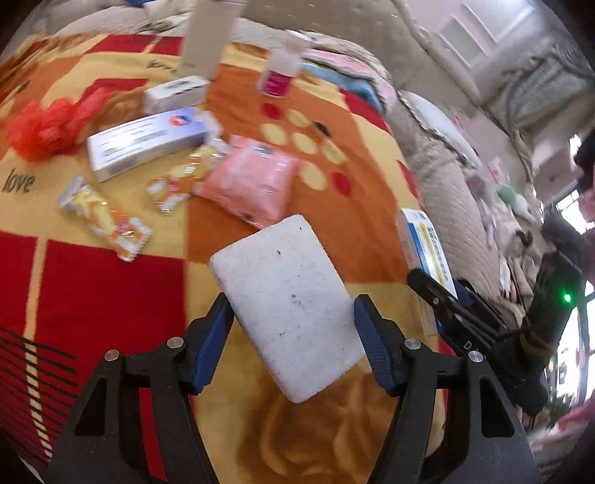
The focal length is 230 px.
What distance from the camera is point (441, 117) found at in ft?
3.851

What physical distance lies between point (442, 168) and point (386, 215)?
99.1 cm

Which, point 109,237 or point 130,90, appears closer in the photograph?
point 109,237

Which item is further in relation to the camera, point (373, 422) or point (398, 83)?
point (398, 83)

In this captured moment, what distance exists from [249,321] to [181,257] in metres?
0.083

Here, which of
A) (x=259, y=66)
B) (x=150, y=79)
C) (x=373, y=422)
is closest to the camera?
(x=373, y=422)

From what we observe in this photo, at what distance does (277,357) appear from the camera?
0.323 feet

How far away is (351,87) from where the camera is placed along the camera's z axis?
0.773 metres

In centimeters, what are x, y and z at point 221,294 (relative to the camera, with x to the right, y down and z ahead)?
(-3.7, 2.5, 10.6)

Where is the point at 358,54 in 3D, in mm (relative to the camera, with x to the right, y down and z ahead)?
(287, -866, 781)

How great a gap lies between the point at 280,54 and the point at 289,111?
89 millimetres

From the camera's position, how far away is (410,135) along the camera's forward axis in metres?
1.029

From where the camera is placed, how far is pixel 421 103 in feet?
3.902

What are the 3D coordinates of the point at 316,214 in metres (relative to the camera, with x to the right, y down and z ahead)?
(0.019, -0.027, 0.227)

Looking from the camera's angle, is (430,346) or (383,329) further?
(430,346)

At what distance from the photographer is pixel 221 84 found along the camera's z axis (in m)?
0.257

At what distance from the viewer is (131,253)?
128 millimetres

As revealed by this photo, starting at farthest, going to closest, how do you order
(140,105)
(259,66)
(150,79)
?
1. (259,66)
2. (150,79)
3. (140,105)

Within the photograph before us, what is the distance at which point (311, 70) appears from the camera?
0.736m

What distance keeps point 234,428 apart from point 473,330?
17.3cm

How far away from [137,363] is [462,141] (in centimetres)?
176.7

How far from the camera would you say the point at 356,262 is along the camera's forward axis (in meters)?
0.223

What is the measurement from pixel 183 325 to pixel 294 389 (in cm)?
8.3
